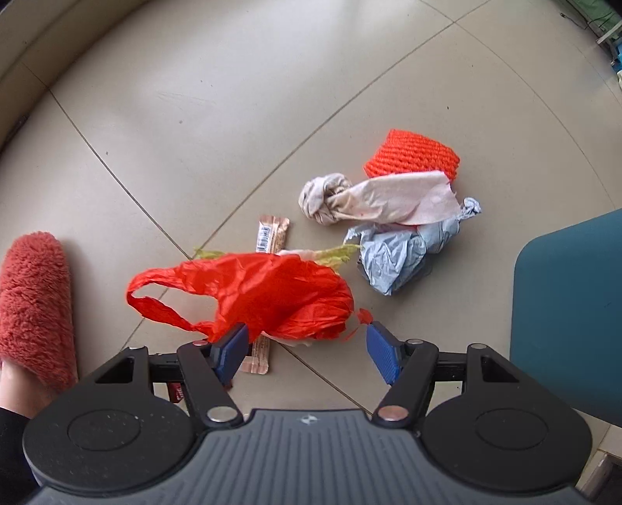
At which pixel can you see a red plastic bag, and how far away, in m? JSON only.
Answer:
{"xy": [253, 295], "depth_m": 0.161}

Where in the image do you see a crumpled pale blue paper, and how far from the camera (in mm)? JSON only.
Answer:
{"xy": [396, 260], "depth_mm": 248}

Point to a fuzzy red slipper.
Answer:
(35, 306)

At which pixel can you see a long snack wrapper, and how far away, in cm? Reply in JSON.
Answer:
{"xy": [271, 235], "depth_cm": 26.3}

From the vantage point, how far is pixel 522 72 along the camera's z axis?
1.070 ft

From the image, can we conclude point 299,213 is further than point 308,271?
Yes

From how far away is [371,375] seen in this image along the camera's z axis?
0.837 feet

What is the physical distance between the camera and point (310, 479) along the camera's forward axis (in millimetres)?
41

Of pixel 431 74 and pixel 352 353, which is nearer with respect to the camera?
pixel 352 353

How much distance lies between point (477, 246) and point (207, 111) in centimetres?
33.0

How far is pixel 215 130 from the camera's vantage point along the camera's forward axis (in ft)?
0.88

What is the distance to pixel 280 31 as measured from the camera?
0.29 m

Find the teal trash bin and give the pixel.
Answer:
(572, 310)

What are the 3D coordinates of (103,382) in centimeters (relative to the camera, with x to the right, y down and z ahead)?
(-6.3, 3.8, 6.5)

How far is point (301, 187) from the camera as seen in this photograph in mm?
272

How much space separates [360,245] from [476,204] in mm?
118

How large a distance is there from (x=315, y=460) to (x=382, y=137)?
30.1cm

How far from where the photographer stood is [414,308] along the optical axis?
0.875 ft

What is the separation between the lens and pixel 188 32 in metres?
0.28

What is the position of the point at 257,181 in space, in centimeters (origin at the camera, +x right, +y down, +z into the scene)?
(-5.1, -7.2, 26.8)

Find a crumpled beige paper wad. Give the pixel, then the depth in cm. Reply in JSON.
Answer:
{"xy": [373, 200], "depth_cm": 23.6}

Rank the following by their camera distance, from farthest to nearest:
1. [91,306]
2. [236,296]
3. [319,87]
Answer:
[319,87] → [91,306] → [236,296]

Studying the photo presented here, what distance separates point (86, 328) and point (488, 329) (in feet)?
1.45
